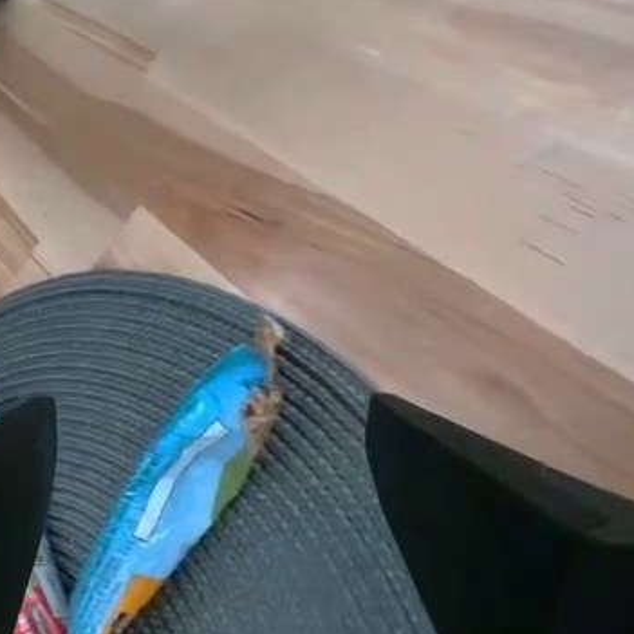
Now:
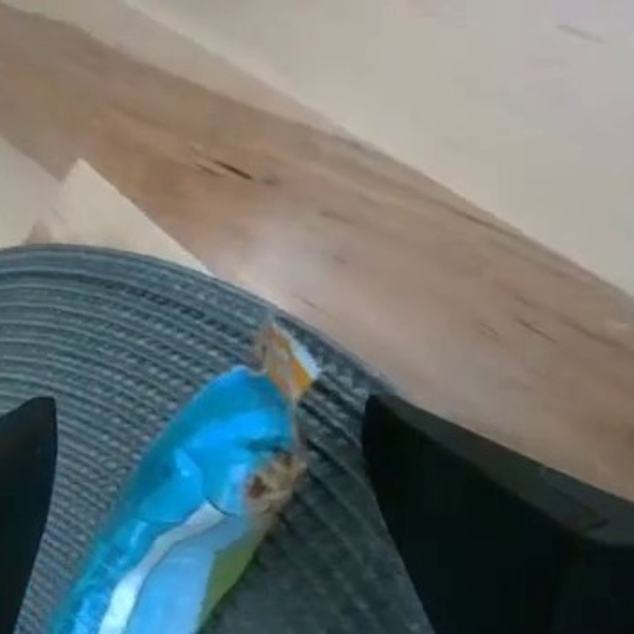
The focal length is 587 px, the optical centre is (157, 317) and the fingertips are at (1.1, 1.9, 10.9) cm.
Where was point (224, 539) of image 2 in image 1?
[229, 451]
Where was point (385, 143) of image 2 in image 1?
[352, 200]
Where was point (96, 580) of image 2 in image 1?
[143, 478]
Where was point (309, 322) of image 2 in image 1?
[295, 322]
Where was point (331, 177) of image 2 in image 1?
[317, 222]
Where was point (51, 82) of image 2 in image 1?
[119, 150]
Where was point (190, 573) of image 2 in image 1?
[206, 476]
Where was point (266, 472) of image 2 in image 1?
[254, 401]
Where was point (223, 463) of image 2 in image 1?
[227, 395]
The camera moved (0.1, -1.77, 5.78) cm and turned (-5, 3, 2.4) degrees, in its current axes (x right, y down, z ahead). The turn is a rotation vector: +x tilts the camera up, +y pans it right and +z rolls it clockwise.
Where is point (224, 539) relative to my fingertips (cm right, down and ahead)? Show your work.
Same point in image 1: (229, 451)
Lens distortion: small
Without the rotation = (229, 451) rotated by (5, -3, -2.4) degrees = (201, 395)
Disparity in y = 395 - 539 = -144 px
Pixels from centre = 395 - 317 = 78 px
Depth = (focal length * move down - pixels from centre * move ahead) / disparity = (587 * (-1.77) - 78 * 5.78) / (-144) = (-1038.99 - 450.84) / (-144) = -1489.83 / (-144) = 10.3 cm
Right of the camera = (x - centre x) * depth / focal length = (224 - 157) * 10.3 / 587 = 1.2 cm
Down from the camera = (y - centre y) * depth / focal length = (539 - 317) * 10.3 / 587 = 3.9 cm
Offset = (right, down, depth) - fingertips = (1.2, 3.9, 10.3) - (1.1, 1.9, 10.9) = (0.1, 2.0, -0.6) cm
If I closed now, would that point be between the fingertips? maybe
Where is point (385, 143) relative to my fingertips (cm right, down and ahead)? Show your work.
Same point in image 1: (352, 200)
Lens distortion: small
Without the rotation = (352, 200) rotated by (5, -3, -2.4) degrees = (316, 140)
Disparity in x = 316 - 385 = -69 px
Pixels from centre = 316 - 157 = 159 px
Depth = (focal length * move right - pixels from centre * move ahead) / disparity = (587 * 0.1 - 159 * 5.78) / (-69) = (58.7 - 919.02) / (-69) = -860.32 / (-69) = 12.5 cm
Right of the camera = (x - centre x) * depth / focal length = (385 - 157) * 12.5 / 587 = 4.9 cm
Down from the camera = (y - centre y) * depth / focal length = (143 - 317) * 12.5 / 587 = -3.7 cm
Offset = (right, down, depth) - fingertips = (4.9, -3.7, 12.5) - (1.1, 1.9, 10.9) = (3.8, -5.6, 1.6) cm
If I closed now, would that point be between the fingertips? no
